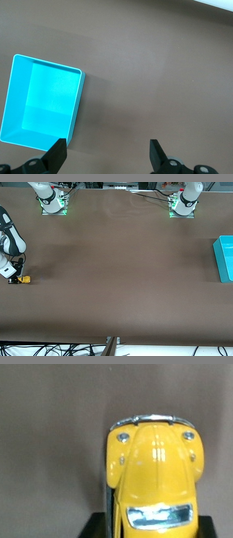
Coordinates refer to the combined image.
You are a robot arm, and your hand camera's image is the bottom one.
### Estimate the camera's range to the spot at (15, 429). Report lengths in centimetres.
Around 16.1 centimetres.

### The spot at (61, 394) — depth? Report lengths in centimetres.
15.6 centimetres.

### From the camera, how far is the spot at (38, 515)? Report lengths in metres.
0.173 metres from the camera.

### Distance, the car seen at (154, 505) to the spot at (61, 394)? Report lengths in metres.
Looks like 0.069 metres.

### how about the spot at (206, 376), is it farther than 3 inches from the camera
yes

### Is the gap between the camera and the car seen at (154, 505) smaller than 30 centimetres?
yes

